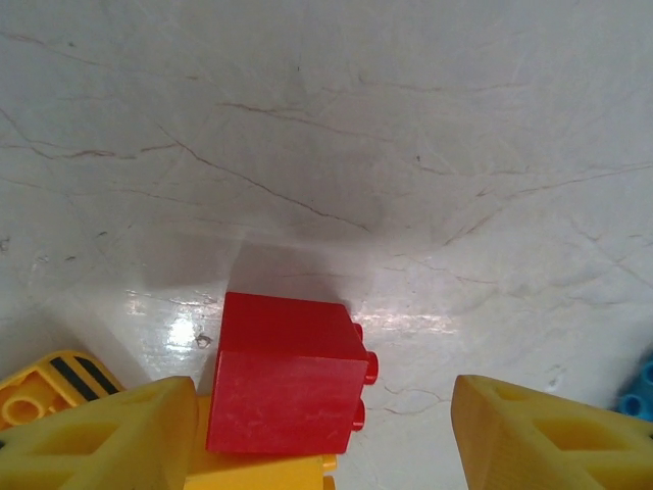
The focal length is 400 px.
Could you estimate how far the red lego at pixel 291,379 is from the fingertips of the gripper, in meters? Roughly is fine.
My estimate: 0.01 m.
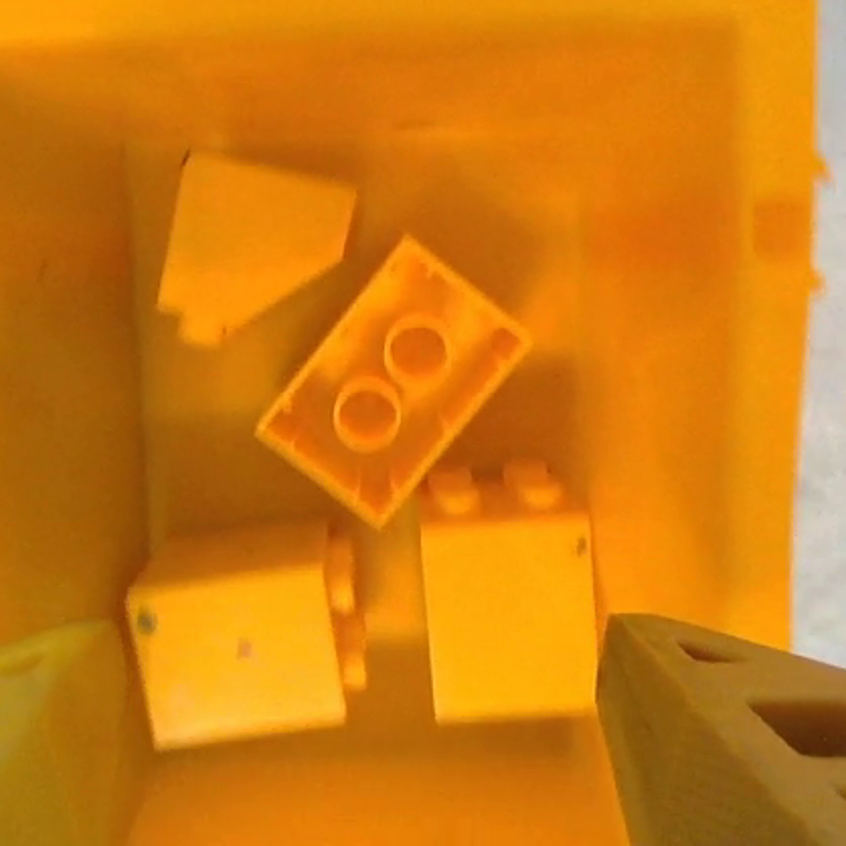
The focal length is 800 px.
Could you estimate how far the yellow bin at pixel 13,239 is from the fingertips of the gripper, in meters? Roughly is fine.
My estimate: 0.08 m.
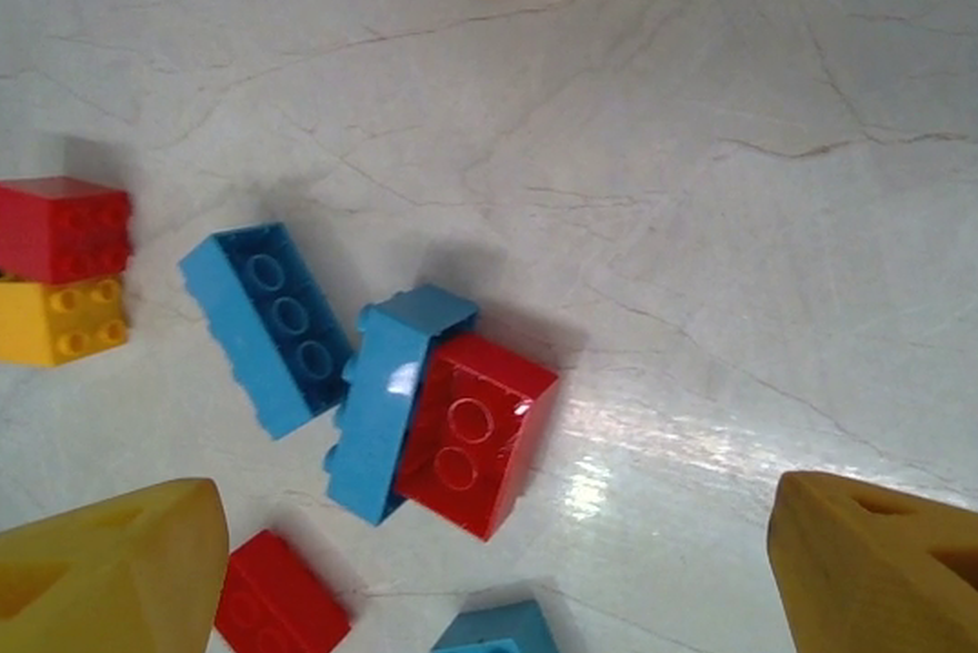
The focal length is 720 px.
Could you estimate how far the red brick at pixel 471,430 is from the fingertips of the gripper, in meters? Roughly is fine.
My estimate: 0.11 m.
